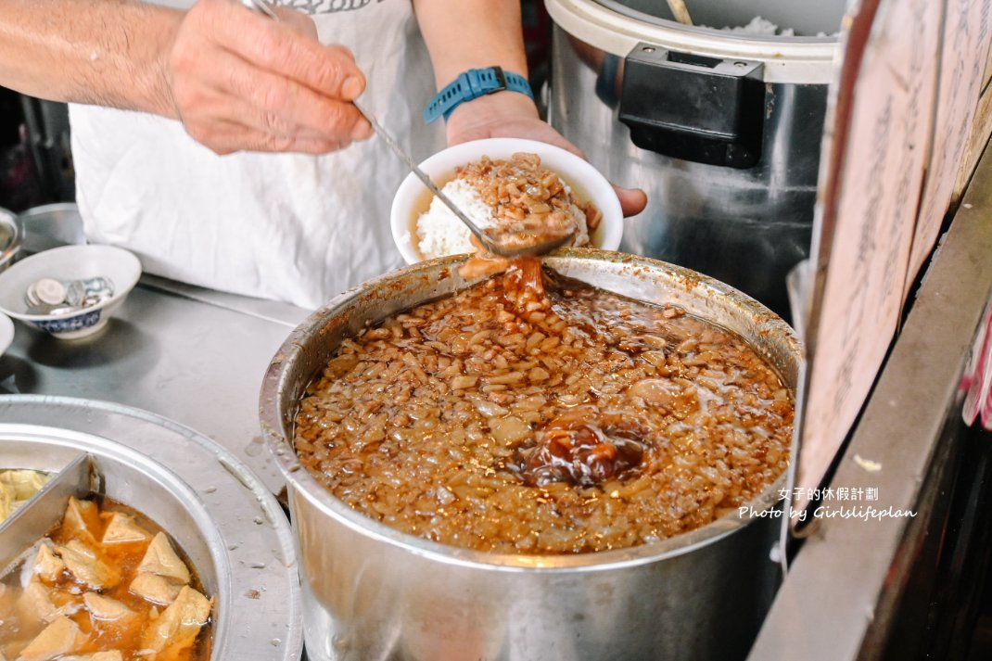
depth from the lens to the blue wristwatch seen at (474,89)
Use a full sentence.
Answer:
In this image, the depth of the blue wristwatch seen at (474,89) is roughly 0.805 m.
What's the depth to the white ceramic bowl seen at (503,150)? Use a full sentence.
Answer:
By my estimate, the white ceramic bowl seen at (503,150) is 0.743 m from the camera.
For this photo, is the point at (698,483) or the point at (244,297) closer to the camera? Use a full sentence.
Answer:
Of the point at (698,483) and the point at (244,297), the camera is closer to the point at (698,483).
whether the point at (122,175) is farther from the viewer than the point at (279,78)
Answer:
Yes.
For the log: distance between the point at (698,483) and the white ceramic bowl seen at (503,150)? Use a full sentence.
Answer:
The Euclidean distance from the point at (698,483) to the white ceramic bowl seen at (503,150) measures 0.272 m.
